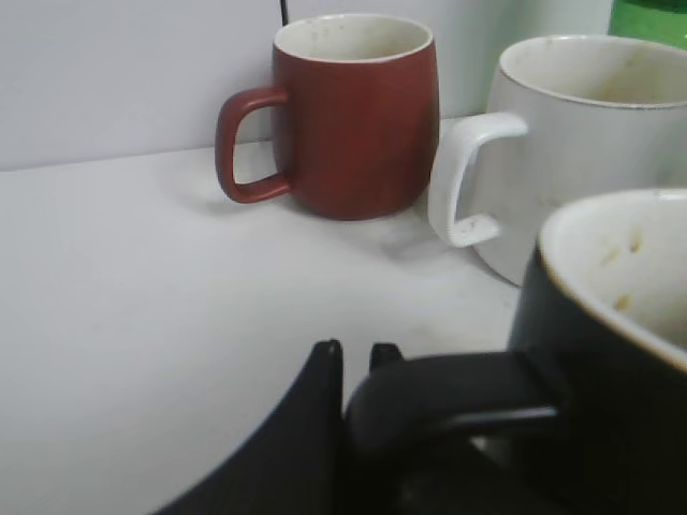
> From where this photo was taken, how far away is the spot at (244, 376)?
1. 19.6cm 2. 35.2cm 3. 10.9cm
1.
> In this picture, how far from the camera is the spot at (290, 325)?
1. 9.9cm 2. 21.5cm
2.
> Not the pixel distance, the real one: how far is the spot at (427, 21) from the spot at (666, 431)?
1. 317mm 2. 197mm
1.
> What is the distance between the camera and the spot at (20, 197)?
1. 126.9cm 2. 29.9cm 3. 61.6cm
2.
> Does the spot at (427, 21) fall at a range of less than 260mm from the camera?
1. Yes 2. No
2.
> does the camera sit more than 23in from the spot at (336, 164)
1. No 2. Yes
1.
